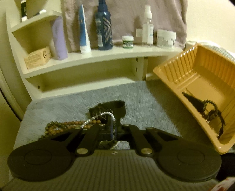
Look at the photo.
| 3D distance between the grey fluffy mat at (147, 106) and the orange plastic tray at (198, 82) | 17.3 cm |
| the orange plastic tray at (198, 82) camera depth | 23.9 cm |
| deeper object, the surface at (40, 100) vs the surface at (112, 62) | the surface at (112, 62) |
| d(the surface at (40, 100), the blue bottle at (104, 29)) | 25.4 cm |
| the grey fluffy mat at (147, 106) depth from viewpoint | 23.0 cm |
